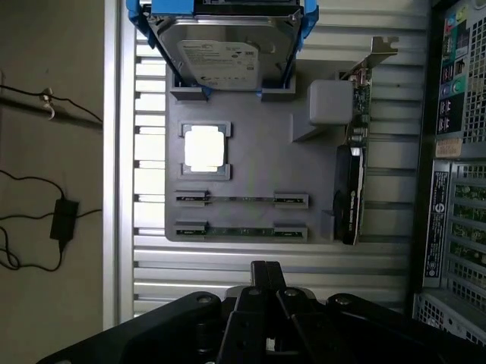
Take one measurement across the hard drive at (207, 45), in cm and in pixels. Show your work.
Actual size ≈ 11.0 cm
Edges: (152, 45), (301, 45)
Apparent size = 301 - 152 = 149 px
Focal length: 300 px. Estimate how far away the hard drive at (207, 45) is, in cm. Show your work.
Distance = focal length × actual size / apparent size = 300 × 11.0 / 149 = 22.1 cm
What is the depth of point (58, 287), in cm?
123.5
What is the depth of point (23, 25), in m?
1.209
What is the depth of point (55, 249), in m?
1.222
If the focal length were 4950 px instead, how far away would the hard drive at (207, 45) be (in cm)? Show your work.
Distance = focal length × actual size / apparent size = 4950 × 11.0 / 149 = 365.4 cm
